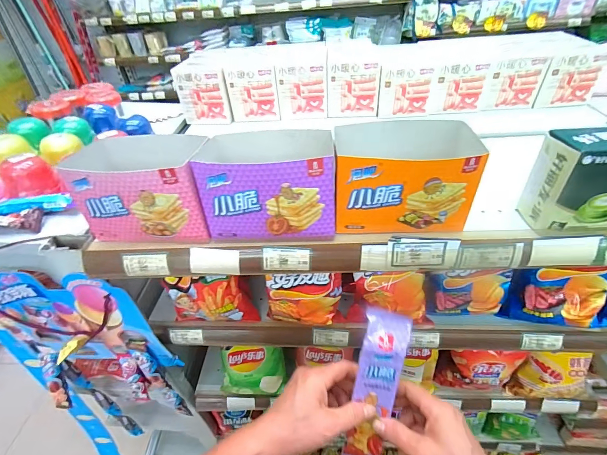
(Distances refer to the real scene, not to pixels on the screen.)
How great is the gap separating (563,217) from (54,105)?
940 mm

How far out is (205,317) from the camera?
0.517 meters

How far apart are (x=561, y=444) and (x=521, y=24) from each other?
1.752 metres

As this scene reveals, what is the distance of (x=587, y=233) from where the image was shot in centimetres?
36.9

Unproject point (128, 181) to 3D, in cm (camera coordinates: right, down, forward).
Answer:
(-19.7, -5.2, 35.0)

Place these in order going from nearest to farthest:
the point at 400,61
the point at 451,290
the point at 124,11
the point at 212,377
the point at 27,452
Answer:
the point at 451,290 < the point at 400,61 < the point at 212,377 < the point at 27,452 < the point at 124,11

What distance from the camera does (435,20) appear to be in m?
1.539

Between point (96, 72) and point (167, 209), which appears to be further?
point (96, 72)

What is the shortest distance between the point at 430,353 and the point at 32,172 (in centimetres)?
77.3

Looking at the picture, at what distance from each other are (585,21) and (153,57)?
7.300 ft

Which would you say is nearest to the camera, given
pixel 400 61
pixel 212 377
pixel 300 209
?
pixel 300 209

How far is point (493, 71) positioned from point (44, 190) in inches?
33.45

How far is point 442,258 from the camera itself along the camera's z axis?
1.246 feet

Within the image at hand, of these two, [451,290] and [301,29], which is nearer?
[451,290]

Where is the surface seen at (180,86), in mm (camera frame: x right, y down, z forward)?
(-274, -315, 694)

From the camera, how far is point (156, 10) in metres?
1.608

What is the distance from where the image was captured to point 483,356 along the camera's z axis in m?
0.585

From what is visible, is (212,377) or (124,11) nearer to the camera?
(212,377)

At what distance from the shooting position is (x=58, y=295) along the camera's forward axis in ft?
1.572

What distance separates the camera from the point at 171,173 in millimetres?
346

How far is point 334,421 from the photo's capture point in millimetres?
305

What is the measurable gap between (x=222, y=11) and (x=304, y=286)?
1702mm

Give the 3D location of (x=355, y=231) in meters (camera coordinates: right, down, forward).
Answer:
(0.067, 0.005, 0.400)
